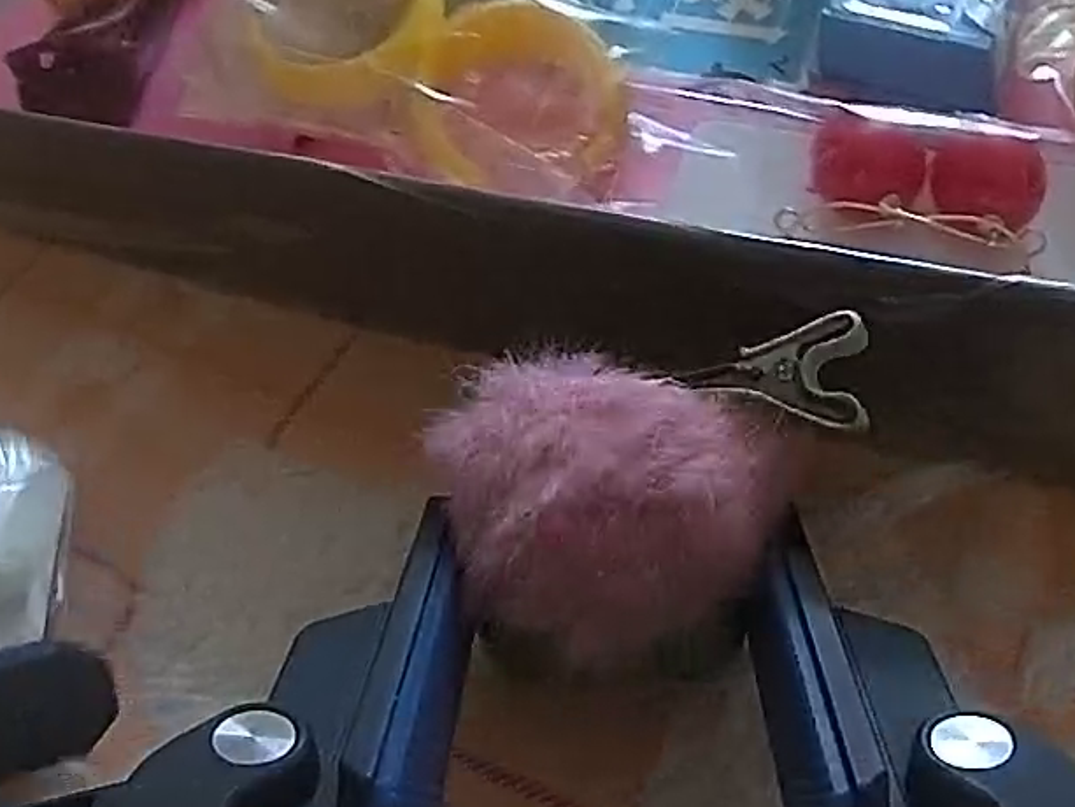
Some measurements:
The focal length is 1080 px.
<question>If you swept your gaze across the photo from one side edge to the other, which edge, right or left, should you start from to reach the dark shallow box at column 1014, row 372 as early as possible?</question>
<answer>right</answer>
<question>A card covers exactly one half of the image, right or left. Which half must it be if the part of the dark shallow box at column 1014, row 372 is showing?</question>
<answer>left</answer>
